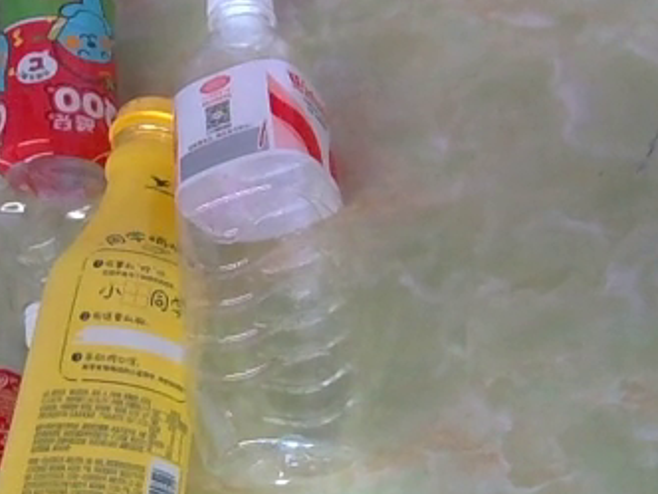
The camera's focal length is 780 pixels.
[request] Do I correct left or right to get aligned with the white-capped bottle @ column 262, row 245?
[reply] Left.
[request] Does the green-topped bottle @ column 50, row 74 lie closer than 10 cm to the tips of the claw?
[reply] No.
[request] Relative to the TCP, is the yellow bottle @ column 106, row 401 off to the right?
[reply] No.
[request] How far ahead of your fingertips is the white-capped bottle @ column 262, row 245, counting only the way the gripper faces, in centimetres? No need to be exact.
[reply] 21 cm.
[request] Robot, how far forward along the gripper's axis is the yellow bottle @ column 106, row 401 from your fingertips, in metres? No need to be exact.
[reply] 0.14 m.
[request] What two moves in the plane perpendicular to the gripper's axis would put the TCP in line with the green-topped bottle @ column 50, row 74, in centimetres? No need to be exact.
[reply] 14 cm left, then 5 cm down.
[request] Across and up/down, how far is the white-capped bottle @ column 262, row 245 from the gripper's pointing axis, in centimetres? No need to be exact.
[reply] 3 cm left, then 9 cm down.
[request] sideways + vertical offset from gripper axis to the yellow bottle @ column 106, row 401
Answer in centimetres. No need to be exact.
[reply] 8 cm left, then 11 cm down.
